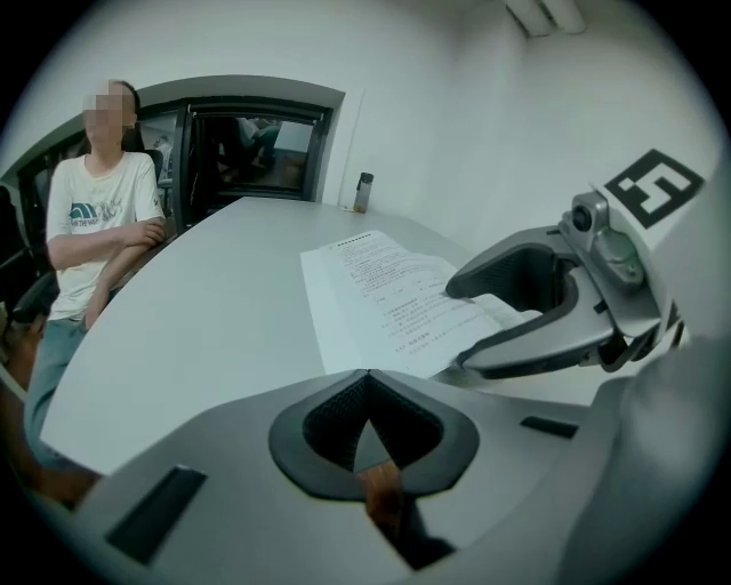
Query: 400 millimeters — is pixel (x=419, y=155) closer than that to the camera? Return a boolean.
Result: False
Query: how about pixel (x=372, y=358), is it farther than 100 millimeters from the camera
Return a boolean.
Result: True
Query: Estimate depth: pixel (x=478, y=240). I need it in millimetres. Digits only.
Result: 767
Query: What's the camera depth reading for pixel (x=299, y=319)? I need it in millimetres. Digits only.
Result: 165
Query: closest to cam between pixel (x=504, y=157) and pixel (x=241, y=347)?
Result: pixel (x=241, y=347)
